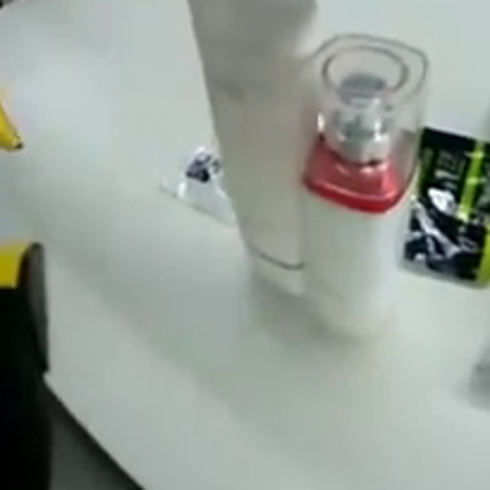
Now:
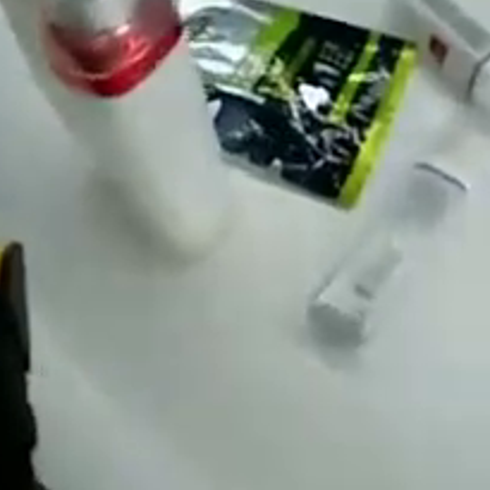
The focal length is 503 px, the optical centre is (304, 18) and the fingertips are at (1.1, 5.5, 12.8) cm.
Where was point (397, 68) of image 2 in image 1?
out of view
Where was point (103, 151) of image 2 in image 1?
[322, 252]
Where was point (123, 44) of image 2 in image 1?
[385, 173]
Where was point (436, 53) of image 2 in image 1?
out of view
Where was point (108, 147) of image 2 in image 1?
[342, 251]
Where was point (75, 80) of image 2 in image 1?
[335, 196]
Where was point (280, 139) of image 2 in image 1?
[417, 236]
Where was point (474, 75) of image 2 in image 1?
out of view
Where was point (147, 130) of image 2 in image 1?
[371, 237]
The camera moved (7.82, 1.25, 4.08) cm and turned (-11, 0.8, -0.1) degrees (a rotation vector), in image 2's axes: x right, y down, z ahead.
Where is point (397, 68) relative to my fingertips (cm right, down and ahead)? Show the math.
Match in image 1: out of view, so can't triangulate
Depth ~ 29.3 cm
Right of the camera = (x - centre x) * depth / focal length = (397 - 304) * 29.3 / 503 = 5.4 cm
Down from the camera = (y - centre y) * depth / focal length = (68 - 18) * 29.3 / 503 = 2.9 cm
From the fingertips = (right, down, depth) - fingertips = (5.4, 2.9, 29.3) - (1.1, 5.5, 12.8) = (4.3, -2.6, 16.5) cm
Between the fingers? no
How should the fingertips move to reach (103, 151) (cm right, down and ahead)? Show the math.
Match in image 1: (322, 252)
Lens distortion: too large to triangulate
Depth ~ 15.8 cm
Right of the camera ~ -6.9 cm
Down from the camera ~ 4.6 cm
From the fingertips = (right, down, depth) - fingertips = (-6.9, 4.6, 15.8) - (1.1, 5.5, 12.8) = (-8.0, -0.9, 3.0) cm
Between the fingers? no
